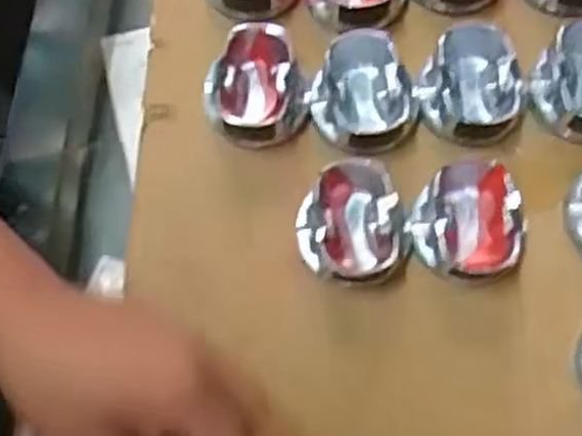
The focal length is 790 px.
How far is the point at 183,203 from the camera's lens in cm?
52.8

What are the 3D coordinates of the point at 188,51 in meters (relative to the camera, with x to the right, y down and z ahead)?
(-0.074, -0.120, 0.558)

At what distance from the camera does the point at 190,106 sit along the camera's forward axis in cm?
54.4

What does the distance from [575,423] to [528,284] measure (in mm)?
88

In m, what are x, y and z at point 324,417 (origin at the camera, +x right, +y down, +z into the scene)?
(0.021, 0.126, 0.503)

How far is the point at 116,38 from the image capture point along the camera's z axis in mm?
572

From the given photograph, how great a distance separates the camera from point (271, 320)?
51.1cm

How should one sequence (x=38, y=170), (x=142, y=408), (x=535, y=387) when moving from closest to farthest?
(x=142, y=408) → (x=535, y=387) → (x=38, y=170)

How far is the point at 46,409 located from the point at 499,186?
295 mm

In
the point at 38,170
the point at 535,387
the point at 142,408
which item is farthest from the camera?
the point at 38,170

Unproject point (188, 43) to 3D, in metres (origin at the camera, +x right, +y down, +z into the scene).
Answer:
(-0.074, -0.126, 0.561)

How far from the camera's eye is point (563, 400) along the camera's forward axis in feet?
1.603

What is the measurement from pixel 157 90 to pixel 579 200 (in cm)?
29.0

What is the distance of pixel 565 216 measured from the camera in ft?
1.651

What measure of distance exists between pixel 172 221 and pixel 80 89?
0.411 ft

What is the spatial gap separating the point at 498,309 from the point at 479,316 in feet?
0.042

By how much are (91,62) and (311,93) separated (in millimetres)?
177

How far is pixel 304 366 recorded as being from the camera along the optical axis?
0.509 meters

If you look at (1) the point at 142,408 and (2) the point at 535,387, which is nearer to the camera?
(1) the point at 142,408

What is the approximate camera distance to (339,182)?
50.5cm

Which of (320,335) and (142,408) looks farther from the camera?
(320,335)

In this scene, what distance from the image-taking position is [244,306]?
508mm

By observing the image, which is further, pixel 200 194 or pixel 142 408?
pixel 200 194
